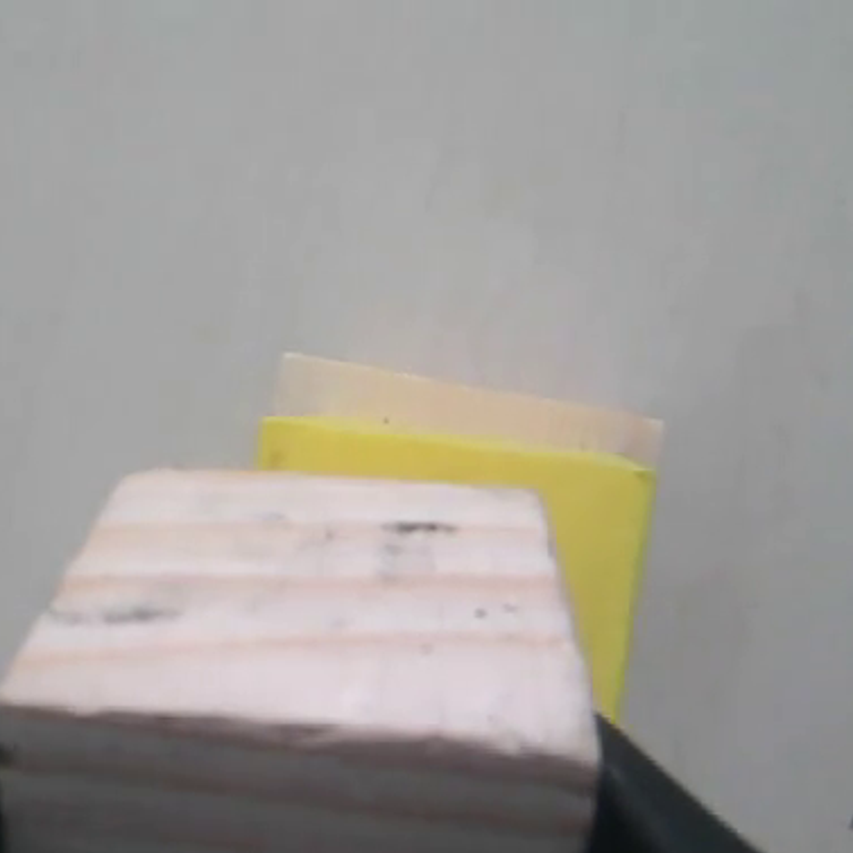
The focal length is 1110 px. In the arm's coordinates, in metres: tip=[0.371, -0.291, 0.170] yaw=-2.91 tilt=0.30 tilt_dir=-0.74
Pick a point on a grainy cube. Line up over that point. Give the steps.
Grainy cube: at (304, 772)
Spot straight below the gripper: (314, 789)
Error right in the picture ≈ 0.005 m
Error up in the picture ≈ 0.015 m
Picture right, in the arm's axes = (cos(yaw), sin(yaw)) = (cos(-2.91), sin(-2.91)) = (-0.973, -0.230)
Picture up, in the arm's axes = (-sin(yaw), cos(yaw)) = (0.230, -0.973)
Move = error right · picture right + error up · picture up = 0.005 · (-0.973, -0.230) + 0.015 · (0.230, -0.973) = (-0.001, -0.016) m
New position = tip + move = (0.371, -0.291) + (-0.001, -0.016) = (0.370, -0.307) m
Distance to move = √((-0.001)² + (-0.016)²) = 0.016 m
Already lined up (within 0.02 m)? 0.016 < 0.02, so yes
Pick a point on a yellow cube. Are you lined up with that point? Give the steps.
Yellow cube: at (587, 532)
Spot straight below the gripper: (314, 789)
Error right in the picture ≈ 0.032 m
Error up in the picture ≈ 0.021 m
Picture right, in the arm's axes = (cos(yaw), sin(yaw)) = (cos(-2.91), sin(-2.91)) = (-0.973, -0.230)
Picture up, in the arm's axes = (-sin(yaw), cos(yaw)) = (0.230, -0.973)
Move = error right · picture right + error up · picture up = 0.032 · (-0.973, -0.230) + 0.021 · (0.230, -0.973) = (-0.026, -0.028) m
New position = tip + move = (0.371, -0.291) + (-0.026, -0.028) = (0.345, -0.319) m
Distance to move = √((-0.026)² + (-0.028)²) = 0.038 m
Lined up (within 0.02 m)? 0.038 ≥ 0.02, so no
